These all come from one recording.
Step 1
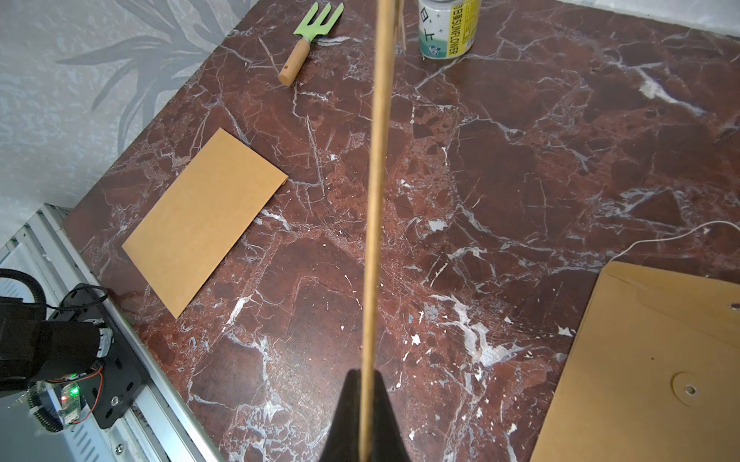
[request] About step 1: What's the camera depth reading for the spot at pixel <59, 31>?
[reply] Approx. 40.4cm.
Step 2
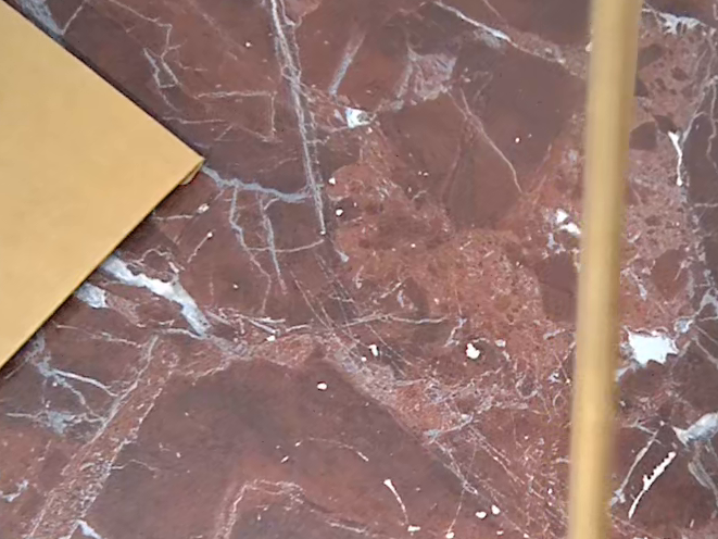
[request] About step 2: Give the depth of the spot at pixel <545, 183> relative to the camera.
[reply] Approx. 33.9cm.
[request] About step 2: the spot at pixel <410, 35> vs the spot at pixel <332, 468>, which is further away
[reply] The spot at pixel <410, 35>.
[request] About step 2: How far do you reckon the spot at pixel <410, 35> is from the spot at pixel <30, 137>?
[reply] Approx. 17.7cm.
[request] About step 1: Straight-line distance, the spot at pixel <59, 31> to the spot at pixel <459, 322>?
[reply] Approx. 70.0cm.
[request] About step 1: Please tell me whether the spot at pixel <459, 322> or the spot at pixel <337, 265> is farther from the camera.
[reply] The spot at pixel <337, 265>.
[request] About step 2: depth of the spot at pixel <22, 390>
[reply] Approx. 35.0cm.
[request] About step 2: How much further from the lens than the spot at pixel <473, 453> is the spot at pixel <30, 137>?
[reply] Approx. 9.7cm.
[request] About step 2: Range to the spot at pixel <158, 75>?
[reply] Approx. 40.2cm.
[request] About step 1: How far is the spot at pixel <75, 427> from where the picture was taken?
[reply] Approx. 32.6cm.
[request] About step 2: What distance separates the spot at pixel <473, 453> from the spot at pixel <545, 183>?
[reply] Approx. 12.3cm.
